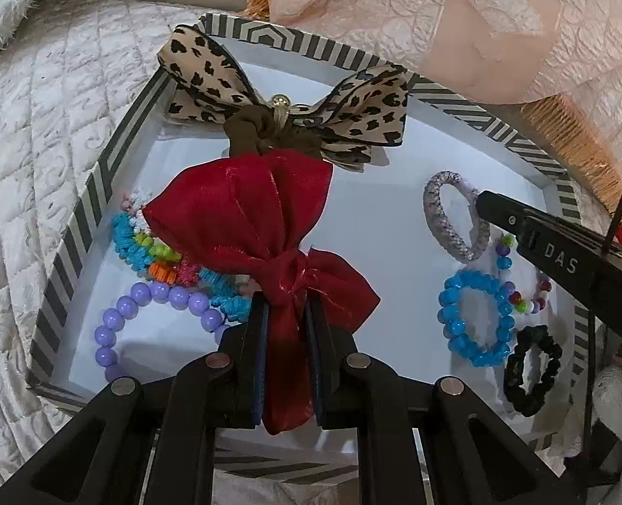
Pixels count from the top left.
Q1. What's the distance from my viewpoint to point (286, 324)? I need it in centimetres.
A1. 11.0 cm

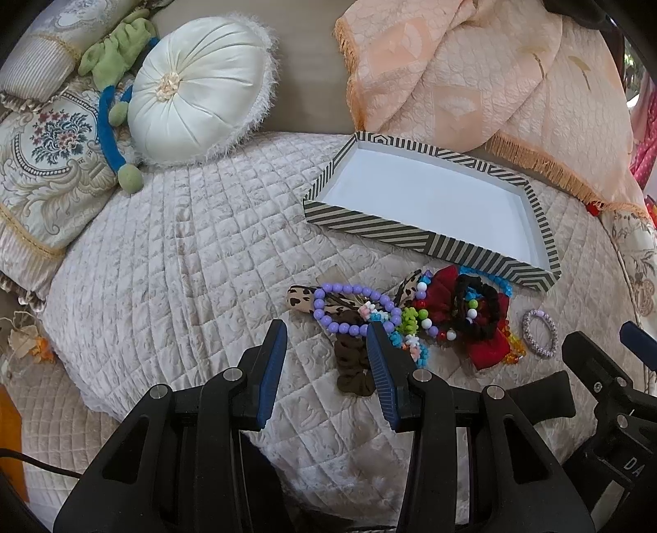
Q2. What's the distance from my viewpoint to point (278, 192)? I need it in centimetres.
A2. 36.6 cm

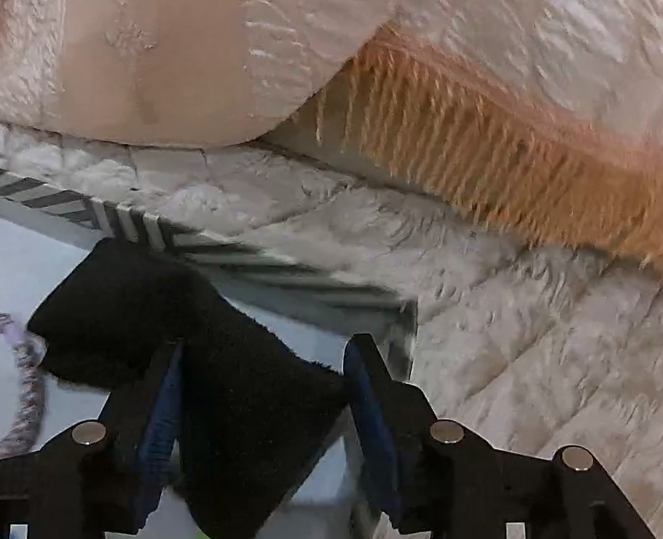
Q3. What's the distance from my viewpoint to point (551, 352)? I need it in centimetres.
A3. 16.8 cm

